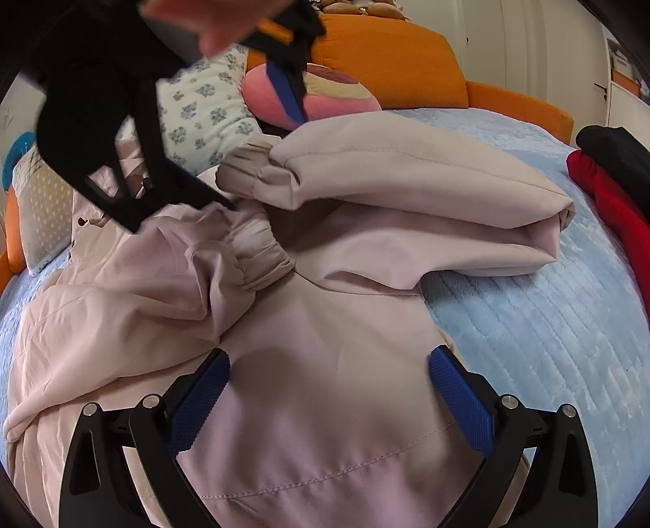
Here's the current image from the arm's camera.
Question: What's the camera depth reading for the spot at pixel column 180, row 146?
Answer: ~370 millimetres

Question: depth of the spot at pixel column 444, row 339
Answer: ~115 millimetres

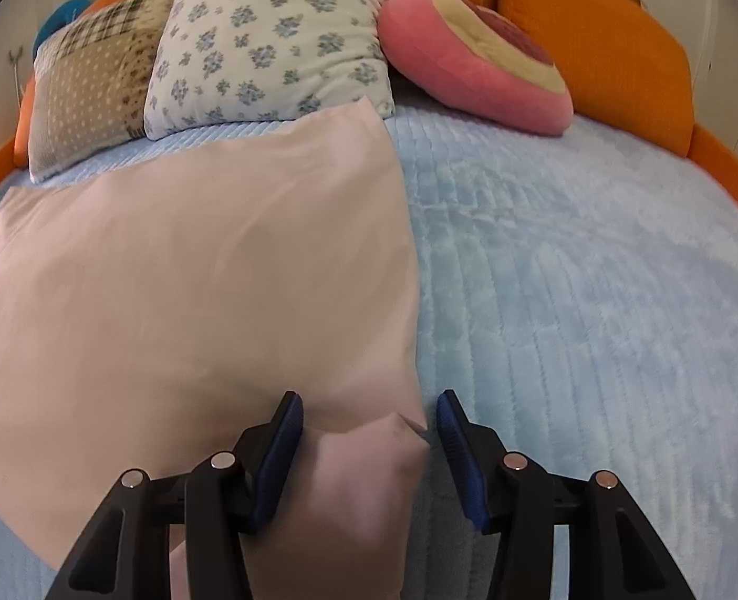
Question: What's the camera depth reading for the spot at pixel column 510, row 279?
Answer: ~166 millimetres

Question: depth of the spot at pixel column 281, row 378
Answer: ~122 millimetres

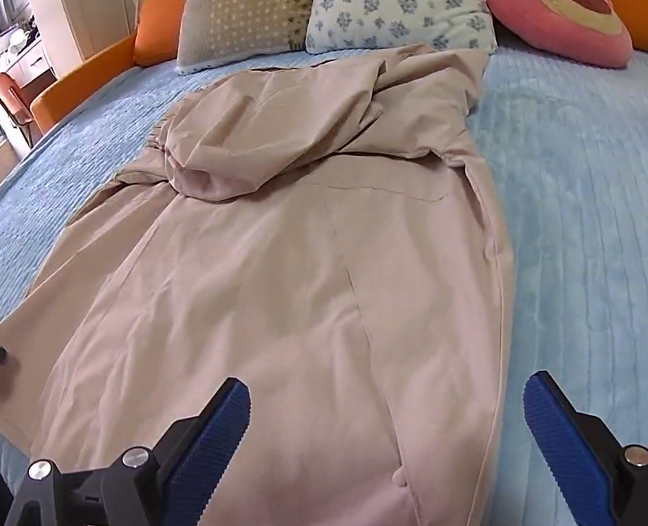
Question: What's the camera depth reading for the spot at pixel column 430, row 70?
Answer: ~383 millimetres

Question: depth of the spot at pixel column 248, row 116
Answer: ~389 millimetres

